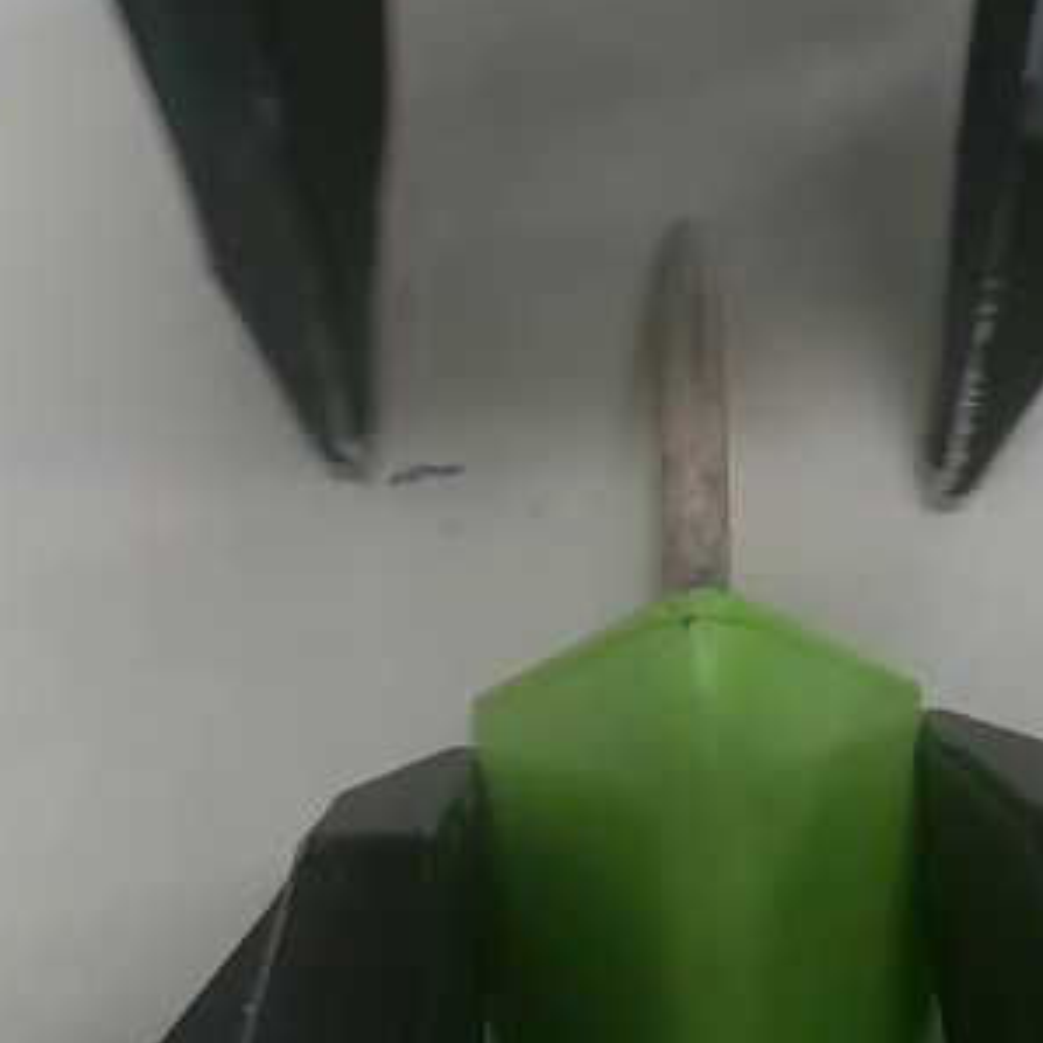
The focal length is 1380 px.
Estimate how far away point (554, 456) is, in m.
0.109
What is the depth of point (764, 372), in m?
0.110
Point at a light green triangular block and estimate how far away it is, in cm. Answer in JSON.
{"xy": [701, 908], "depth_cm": 7.9}
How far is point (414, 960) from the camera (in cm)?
6.8
